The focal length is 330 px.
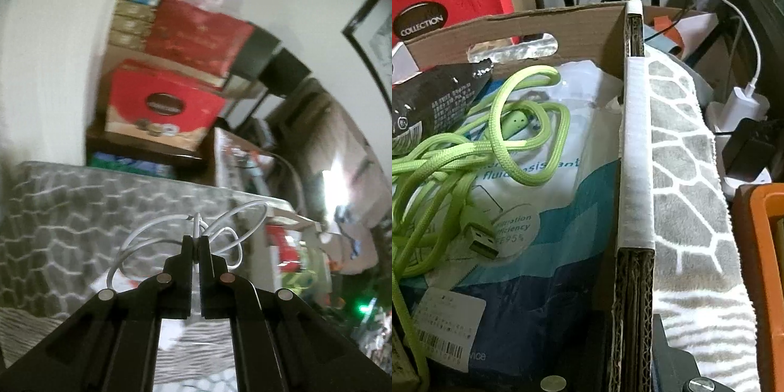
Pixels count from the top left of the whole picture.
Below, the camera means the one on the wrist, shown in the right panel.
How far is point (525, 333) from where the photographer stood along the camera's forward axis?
104 mm

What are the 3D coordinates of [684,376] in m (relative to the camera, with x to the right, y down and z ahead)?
(0.025, 0.047, 0.074)

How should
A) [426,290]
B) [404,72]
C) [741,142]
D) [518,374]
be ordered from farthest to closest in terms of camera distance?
[741,142] → [404,72] → [426,290] → [518,374]

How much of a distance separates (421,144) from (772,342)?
232 mm

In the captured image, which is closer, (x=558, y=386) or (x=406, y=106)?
(x=558, y=386)

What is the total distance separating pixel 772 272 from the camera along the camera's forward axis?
0.195 meters

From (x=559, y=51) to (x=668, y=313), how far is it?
0.179 m

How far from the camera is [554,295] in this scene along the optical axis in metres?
0.110

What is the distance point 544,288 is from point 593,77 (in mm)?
141

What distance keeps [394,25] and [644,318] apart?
2.163 feet

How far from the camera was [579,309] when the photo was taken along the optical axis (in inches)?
4.26

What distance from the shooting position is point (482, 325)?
4.27 inches

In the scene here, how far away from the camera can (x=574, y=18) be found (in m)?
0.191

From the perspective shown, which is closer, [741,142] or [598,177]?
[598,177]

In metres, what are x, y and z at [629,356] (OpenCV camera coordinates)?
(0.010, 0.040, 0.074)

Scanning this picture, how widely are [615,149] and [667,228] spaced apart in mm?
44

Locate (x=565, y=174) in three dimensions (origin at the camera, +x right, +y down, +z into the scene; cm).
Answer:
(-1.0, -0.9, 14.3)

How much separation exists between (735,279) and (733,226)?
11.5 cm

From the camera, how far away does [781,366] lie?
0.159 m

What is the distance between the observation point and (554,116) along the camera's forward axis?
17.2 centimetres

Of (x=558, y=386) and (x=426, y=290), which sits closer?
(x=558, y=386)

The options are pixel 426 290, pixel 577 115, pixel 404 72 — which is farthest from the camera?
pixel 404 72

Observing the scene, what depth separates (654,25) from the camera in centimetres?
57.9
